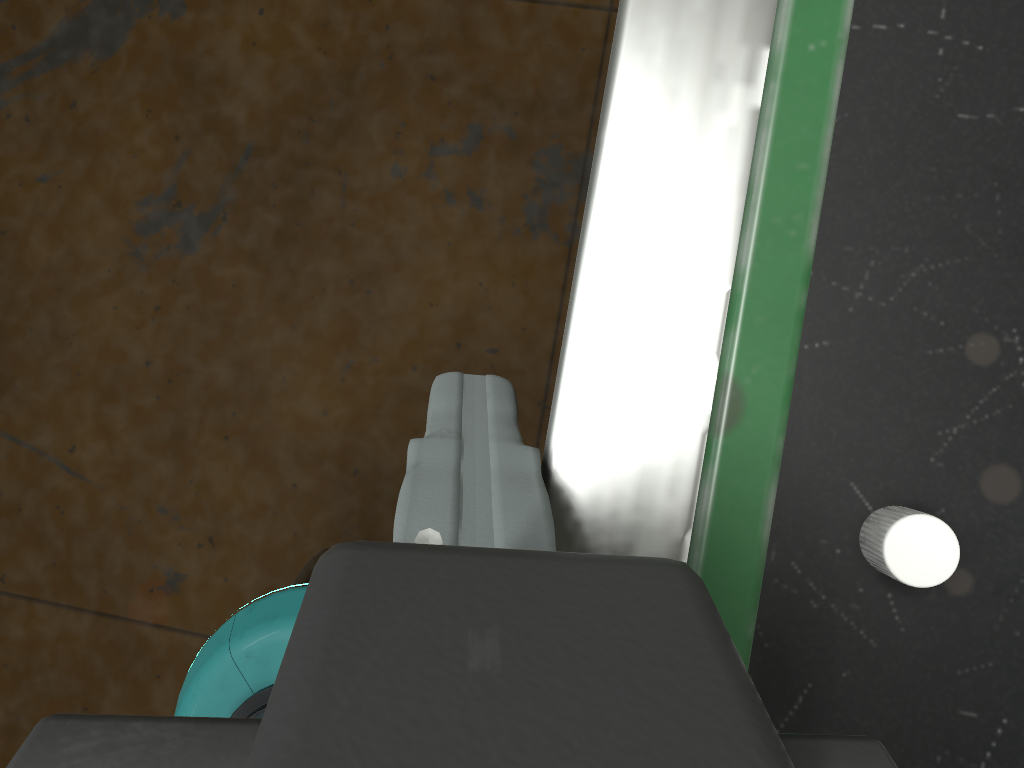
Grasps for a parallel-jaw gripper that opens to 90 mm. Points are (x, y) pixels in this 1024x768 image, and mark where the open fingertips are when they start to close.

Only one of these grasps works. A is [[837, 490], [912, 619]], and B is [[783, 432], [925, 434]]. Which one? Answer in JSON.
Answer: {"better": "A", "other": "misses"}

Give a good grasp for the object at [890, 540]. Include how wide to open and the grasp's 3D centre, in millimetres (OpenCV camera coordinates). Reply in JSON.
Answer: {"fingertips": [[871, 606], [922, 475]], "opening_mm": 45, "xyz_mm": [122, 50, 197]}

